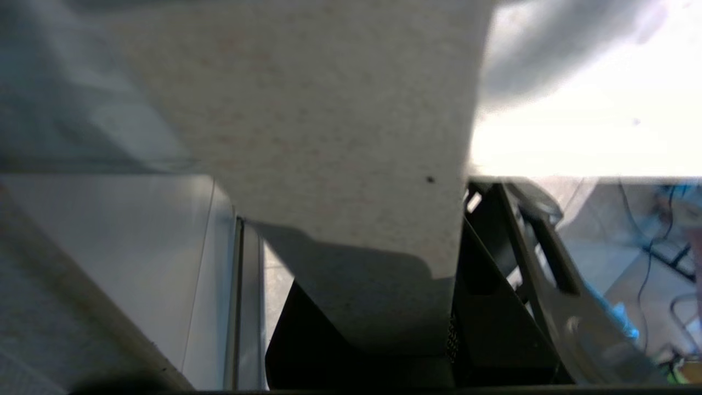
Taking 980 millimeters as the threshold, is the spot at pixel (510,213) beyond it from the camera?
no
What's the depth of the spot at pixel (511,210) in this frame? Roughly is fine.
54 centimeters
